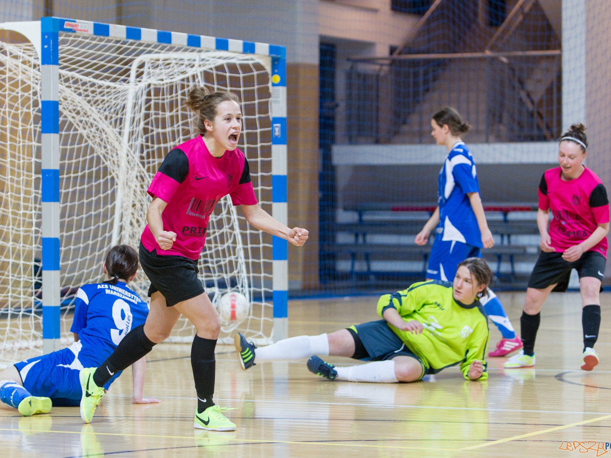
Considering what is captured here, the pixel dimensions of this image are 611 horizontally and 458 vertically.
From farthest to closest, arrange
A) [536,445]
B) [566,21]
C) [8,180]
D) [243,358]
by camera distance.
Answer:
[566,21] → [8,180] → [243,358] → [536,445]

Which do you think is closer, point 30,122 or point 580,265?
point 580,265

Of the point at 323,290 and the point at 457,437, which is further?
the point at 323,290

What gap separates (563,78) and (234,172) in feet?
47.6

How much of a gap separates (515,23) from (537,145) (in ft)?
13.0

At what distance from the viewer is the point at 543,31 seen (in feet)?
81.6

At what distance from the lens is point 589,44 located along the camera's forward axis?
65.4ft

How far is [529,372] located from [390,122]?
49.1 feet

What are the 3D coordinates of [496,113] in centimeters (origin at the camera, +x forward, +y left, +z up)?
(2257, -278, 168)

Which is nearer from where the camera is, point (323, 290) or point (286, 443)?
point (286, 443)

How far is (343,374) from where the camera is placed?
8.38 m

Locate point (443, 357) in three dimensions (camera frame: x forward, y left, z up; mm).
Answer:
(8103, -719, -670)

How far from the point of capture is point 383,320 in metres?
8.52

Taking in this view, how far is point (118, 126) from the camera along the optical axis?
12.4m

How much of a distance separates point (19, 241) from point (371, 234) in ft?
25.1

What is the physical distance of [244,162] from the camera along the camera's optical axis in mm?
6339

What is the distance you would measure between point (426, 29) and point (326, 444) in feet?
63.9

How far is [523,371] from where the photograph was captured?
8.96 metres

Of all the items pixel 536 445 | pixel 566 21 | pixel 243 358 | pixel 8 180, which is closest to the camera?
pixel 536 445

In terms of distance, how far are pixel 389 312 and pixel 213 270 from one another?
11.1m

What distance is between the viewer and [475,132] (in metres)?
23.1

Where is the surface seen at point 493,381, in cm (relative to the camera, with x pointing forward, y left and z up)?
(834, -101, -82)

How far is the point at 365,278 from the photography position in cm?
2289
